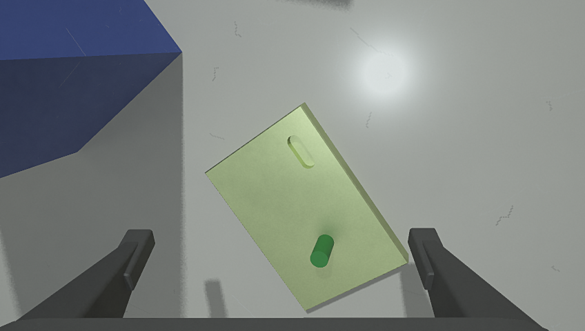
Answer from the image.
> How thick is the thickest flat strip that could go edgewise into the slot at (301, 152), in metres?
0.006
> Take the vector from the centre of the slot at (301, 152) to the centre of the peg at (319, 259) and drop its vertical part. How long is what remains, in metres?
0.043
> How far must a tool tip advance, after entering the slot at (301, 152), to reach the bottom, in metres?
0.004
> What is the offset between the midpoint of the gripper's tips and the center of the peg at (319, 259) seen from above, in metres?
0.023
